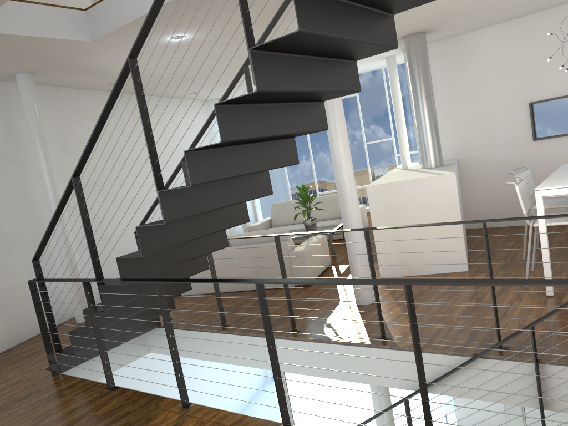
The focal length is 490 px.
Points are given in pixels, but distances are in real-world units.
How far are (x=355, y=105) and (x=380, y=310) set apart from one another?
243 inches

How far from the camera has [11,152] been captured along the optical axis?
4651 millimetres

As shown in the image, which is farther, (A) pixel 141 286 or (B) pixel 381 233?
(B) pixel 381 233

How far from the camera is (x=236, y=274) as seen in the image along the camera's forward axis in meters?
4.86

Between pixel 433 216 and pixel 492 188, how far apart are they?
6.04 feet

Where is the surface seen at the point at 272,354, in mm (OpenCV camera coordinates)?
(-53, 573, 2188)

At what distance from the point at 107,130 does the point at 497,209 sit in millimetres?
4683

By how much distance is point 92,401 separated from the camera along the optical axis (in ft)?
9.65

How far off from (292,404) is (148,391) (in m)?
2.14

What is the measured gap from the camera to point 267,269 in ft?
15.5

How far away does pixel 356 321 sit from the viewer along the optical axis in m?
3.46

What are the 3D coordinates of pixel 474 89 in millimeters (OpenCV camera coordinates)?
(2129, -1523, 5494)

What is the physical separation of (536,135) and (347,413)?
3.54 m

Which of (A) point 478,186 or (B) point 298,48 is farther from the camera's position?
(A) point 478,186

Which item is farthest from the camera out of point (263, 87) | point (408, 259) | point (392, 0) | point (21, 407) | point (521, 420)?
point (408, 259)

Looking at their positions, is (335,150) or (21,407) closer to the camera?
(21,407)

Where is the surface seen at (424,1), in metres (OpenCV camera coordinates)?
(0.67, -1.08, 2.37)

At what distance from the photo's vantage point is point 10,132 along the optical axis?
4673 mm

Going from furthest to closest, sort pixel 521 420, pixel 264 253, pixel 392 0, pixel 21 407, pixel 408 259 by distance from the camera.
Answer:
1. pixel 264 253
2. pixel 408 259
3. pixel 521 420
4. pixel 21 407
5. pixel 392 0

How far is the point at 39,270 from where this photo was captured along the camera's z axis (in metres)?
3.44

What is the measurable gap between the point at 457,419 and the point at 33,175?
442 cm

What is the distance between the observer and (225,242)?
11.6 feet

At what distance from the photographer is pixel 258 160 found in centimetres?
273
